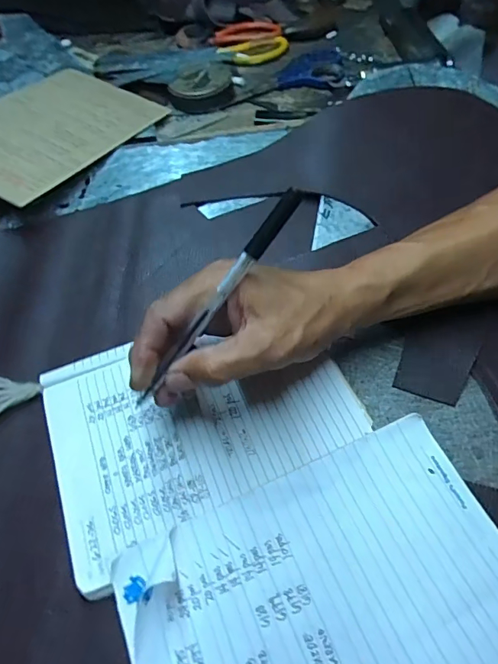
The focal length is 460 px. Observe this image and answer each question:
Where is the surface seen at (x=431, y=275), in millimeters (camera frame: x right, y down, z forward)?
(115, -36, 288)

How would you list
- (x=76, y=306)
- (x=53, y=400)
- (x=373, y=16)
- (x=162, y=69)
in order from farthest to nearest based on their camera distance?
(x=373, y=16) > (x=162, y=69) > (x=76, y=306) > (x=53, y=400)

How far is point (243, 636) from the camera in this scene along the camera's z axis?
0.768 ft

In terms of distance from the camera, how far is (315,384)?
31.5cm

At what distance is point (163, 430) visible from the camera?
30.4 centimetres

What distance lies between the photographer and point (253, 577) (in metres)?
0.250

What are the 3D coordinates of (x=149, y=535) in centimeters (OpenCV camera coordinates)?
(-5.9, 12.0, 26.9)

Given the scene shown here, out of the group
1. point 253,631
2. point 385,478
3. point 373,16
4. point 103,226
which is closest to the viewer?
point 253,631

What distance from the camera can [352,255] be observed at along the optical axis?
1.270 ft

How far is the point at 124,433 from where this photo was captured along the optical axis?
0.999 feet

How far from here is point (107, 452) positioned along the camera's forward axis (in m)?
0.298

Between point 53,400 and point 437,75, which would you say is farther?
point 437,75

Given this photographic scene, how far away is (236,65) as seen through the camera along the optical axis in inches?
23.10

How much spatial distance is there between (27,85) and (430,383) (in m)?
0.537

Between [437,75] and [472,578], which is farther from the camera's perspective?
[437,75]

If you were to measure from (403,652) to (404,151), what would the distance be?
16.72 inches

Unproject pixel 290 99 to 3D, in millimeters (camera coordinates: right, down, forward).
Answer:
(50, -281, 549)

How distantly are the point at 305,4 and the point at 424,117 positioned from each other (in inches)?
15.73

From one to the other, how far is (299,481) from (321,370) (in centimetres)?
7.9

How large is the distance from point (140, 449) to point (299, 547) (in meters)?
0.117

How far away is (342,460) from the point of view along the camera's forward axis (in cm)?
28.5

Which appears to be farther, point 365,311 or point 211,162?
point 211,162

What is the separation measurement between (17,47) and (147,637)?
26.32 inches
